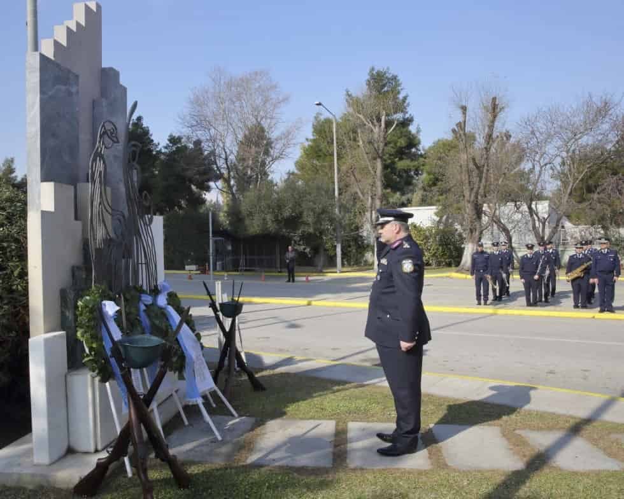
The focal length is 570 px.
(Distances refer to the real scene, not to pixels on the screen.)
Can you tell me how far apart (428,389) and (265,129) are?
3622 cm

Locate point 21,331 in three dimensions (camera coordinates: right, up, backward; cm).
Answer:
(-257, -73, -502)

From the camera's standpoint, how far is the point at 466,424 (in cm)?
535

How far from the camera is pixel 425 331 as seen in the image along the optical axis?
4672mm

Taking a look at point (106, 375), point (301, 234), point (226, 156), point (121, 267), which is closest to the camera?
point (106, 375)

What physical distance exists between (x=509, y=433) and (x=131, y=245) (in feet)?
12.9

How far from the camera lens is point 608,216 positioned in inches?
1256

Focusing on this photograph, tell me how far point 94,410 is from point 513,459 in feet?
10.9

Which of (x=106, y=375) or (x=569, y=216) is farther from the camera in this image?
(x=569, y=216)

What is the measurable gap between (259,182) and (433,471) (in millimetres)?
34359

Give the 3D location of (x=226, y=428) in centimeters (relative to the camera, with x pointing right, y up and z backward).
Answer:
(-78, -164, -521)

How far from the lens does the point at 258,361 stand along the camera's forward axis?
27.5 ft

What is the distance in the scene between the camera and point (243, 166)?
1617 inches

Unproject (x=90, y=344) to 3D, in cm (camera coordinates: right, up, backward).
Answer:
(-169, -72, -435)

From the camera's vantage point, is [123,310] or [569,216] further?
[569,216]

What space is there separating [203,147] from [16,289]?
37.0 meters

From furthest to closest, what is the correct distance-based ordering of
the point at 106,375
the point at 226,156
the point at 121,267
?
the point at 226,156, the point at 121,267, the point at 106,375

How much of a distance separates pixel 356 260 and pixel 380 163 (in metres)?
7.39

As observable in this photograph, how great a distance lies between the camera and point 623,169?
33062 millimetres

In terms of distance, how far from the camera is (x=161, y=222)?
7.04 metres

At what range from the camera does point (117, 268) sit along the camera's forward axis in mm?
5262

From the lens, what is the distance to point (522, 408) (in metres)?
5.94

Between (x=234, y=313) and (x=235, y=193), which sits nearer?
(x=234, y=313)
